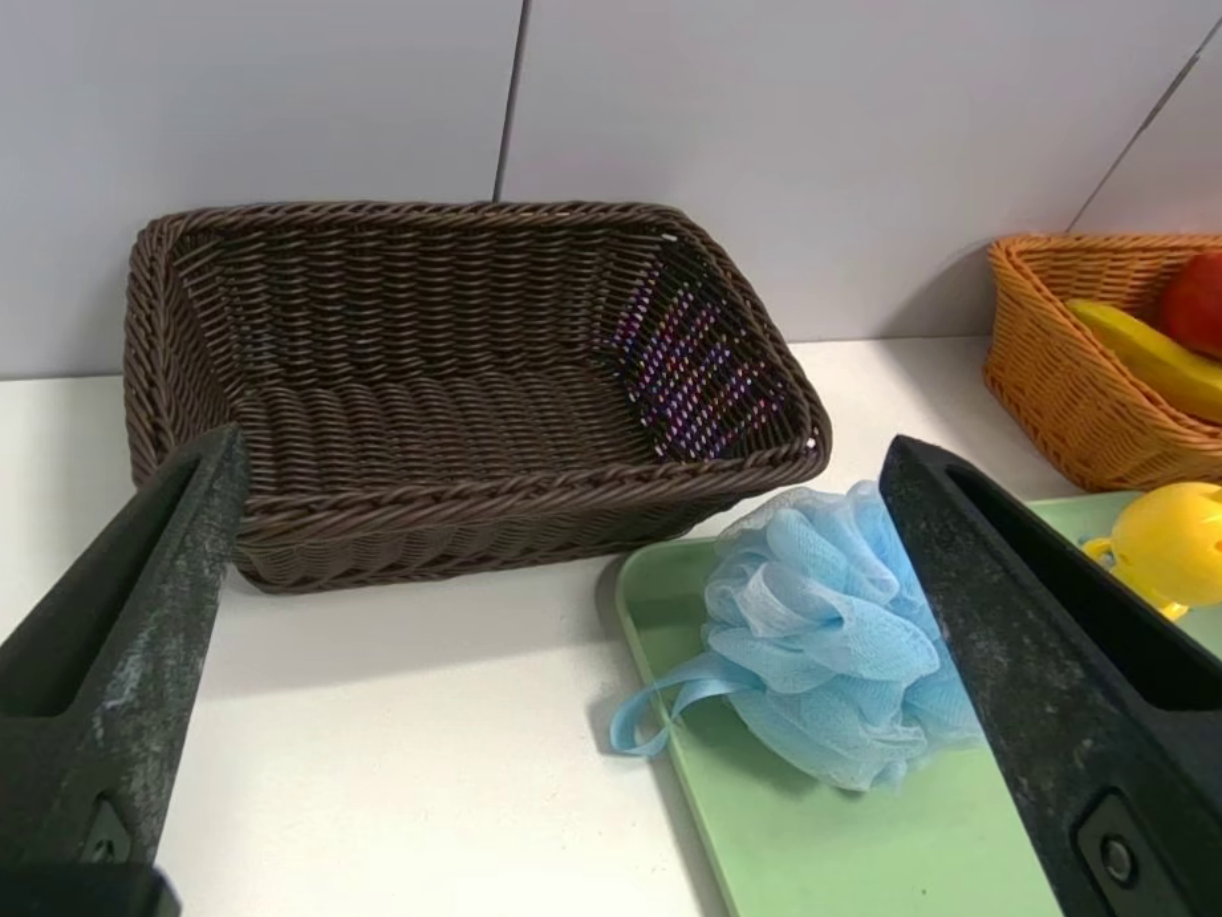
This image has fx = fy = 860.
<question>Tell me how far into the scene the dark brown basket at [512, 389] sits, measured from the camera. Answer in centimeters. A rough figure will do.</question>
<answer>50 cm</answer>
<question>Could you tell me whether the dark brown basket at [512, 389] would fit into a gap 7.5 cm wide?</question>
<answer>no</answer>
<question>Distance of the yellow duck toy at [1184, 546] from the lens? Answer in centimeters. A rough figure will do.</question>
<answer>35 cm</answer>
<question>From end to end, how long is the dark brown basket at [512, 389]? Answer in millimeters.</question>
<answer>295 mm</answer>
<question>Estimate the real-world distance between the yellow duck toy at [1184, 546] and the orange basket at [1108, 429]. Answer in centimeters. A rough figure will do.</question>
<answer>16 cm</answer>
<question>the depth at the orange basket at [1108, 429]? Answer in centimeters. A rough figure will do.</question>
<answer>49 cm</answer>
